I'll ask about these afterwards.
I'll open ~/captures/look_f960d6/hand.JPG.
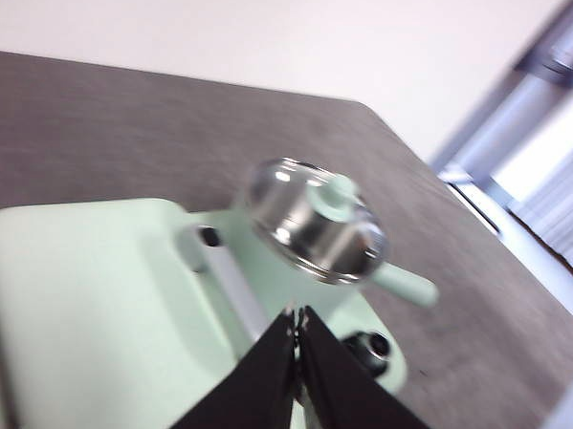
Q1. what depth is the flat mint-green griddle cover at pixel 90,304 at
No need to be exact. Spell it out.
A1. thirty-one centimetres

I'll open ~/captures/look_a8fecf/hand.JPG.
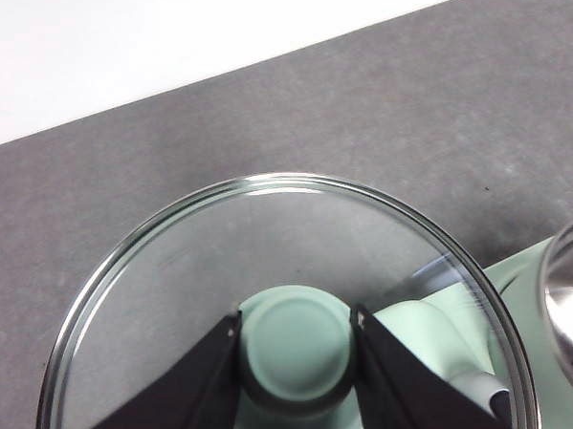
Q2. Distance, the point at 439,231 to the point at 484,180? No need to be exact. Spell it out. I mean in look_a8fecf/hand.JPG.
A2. thirty-four centimetres

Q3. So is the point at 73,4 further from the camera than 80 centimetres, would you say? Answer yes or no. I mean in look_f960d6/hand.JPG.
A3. no

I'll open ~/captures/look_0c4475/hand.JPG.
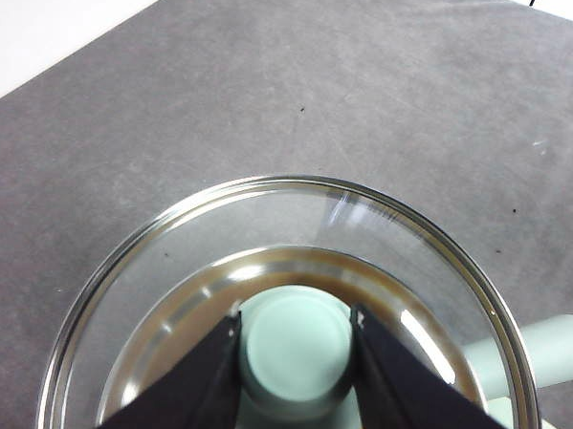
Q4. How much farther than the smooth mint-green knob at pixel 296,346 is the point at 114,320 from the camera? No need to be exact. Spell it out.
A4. five centimetres

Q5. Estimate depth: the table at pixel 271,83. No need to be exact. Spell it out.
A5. fifty-two centimetres

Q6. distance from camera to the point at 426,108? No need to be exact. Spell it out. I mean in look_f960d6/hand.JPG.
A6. one hundred thirty-nine centimetres

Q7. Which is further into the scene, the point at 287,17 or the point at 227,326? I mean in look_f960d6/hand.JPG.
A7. the point at 287,17

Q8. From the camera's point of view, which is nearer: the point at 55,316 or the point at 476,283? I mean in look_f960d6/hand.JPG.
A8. the point at 55,316

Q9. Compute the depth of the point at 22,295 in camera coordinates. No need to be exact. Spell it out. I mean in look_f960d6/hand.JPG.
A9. thirty centimetres

